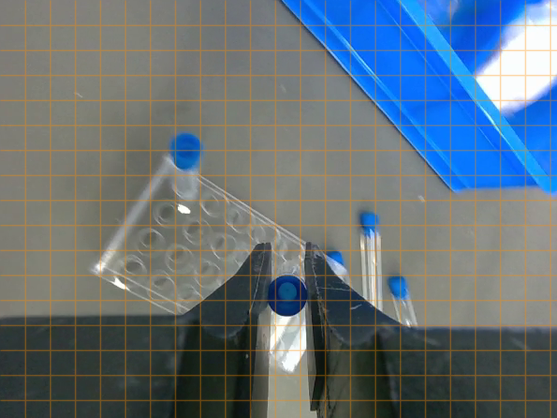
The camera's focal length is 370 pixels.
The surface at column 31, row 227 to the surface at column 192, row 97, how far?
12.3 cm

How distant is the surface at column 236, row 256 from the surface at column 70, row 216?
10.4 cm

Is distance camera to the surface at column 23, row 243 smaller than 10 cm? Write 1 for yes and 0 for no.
0

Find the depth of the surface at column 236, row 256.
24.9 cm

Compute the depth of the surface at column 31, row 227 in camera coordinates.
21.3 cm

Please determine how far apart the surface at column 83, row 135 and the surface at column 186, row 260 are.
9.8 cm

